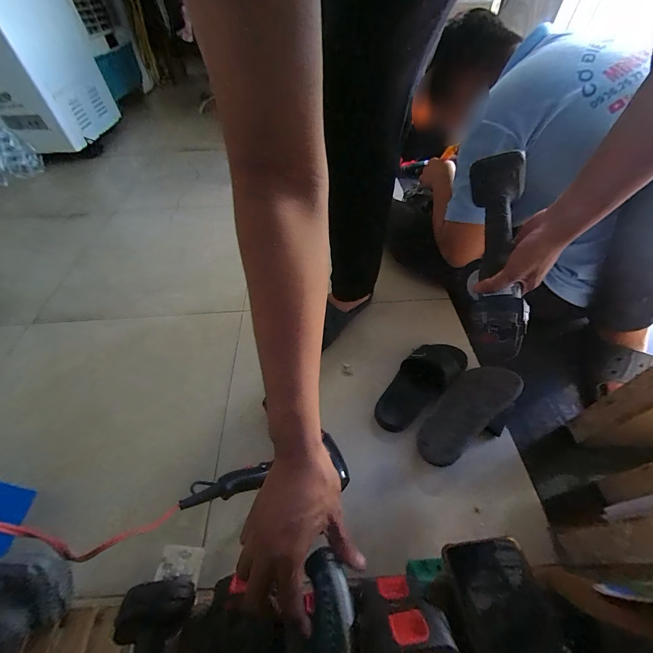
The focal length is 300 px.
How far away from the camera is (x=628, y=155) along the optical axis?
31.5 cm

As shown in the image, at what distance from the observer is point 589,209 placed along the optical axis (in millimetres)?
351

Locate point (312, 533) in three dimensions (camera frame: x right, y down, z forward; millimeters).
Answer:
(-13, 192, 276)

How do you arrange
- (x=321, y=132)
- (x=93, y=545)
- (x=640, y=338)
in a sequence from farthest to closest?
(x=640, y=338) → (x=93, y=545) → (x=321, y=132)

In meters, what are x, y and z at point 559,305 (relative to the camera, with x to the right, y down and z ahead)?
(0.617, -0.055, 0.788)

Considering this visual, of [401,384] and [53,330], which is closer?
[401,384]

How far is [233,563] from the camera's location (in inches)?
19.21

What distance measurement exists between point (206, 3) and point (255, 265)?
17.4 cm

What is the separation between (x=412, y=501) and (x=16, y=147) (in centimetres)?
218.6

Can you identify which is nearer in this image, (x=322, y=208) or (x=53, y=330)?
(x=322, y=208)

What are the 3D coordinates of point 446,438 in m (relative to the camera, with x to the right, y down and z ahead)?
(0.237, 0.221, 0.586)

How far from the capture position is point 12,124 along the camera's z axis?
1.402 metres

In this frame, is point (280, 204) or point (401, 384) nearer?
point (280, 204)

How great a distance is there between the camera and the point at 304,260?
273 mm

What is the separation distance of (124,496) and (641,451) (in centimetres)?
96.4

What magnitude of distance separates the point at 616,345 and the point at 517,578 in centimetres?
57.6

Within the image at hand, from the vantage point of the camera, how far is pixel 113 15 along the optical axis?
1856mm

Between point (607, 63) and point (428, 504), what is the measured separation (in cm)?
86.3

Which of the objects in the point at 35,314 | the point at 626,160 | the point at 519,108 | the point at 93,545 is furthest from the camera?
the point at 35,314

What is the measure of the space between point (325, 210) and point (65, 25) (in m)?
2.266

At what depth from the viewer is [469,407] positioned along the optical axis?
1.987ft

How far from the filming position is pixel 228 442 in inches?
25.01

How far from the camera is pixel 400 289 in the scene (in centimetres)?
93.0
